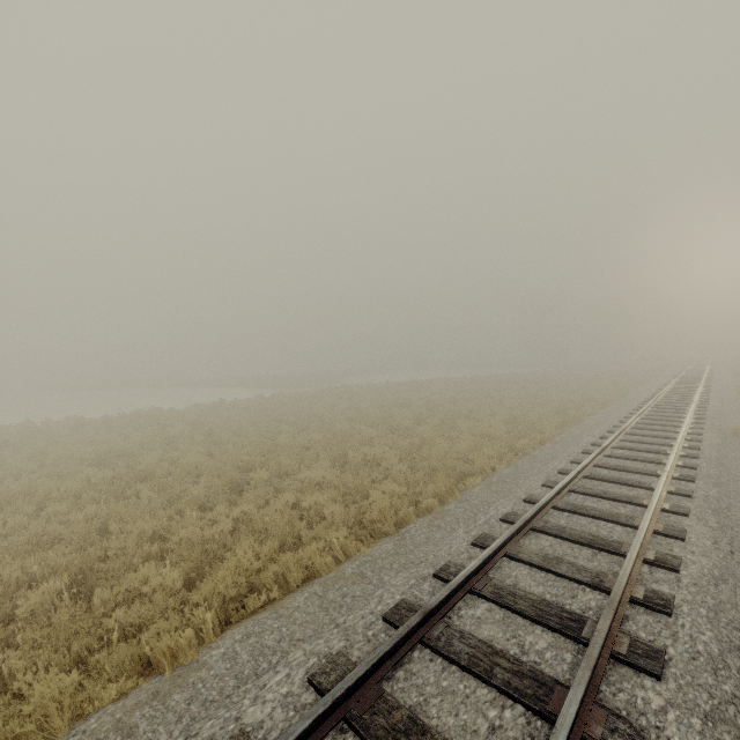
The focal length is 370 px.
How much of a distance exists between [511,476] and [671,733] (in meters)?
6.54

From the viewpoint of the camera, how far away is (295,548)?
7.34m

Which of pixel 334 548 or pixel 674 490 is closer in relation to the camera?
pixel 334 548

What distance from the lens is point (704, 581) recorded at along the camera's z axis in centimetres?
486

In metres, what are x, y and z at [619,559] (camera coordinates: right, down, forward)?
(3.63, 2.76, 5.39)

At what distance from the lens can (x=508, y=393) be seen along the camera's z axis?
25422mm

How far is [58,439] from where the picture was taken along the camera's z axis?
1667cm

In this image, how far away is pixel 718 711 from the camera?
3.20 meters

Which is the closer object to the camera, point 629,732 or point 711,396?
point 629,732

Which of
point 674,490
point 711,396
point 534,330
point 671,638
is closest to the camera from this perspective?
point 671,638

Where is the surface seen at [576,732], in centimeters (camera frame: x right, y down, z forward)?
(164, 288, 294)

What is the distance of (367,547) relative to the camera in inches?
271

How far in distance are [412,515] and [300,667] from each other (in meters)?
4.13

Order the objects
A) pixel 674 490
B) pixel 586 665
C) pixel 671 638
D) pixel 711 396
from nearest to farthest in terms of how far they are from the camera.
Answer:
pixel 586 665, pixel 671 638, pixel 674 490, pixel 711 396

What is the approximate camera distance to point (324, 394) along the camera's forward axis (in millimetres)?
31109

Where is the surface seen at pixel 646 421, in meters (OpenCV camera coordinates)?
(10.88, 2.02, 14.54)

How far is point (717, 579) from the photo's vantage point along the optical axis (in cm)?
495

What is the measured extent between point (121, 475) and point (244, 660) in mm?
10232

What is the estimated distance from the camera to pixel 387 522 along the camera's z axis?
7.27 meters

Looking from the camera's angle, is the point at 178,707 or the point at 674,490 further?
the point at 674,490

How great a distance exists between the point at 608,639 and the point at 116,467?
1396 cm

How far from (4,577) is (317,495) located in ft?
17.5
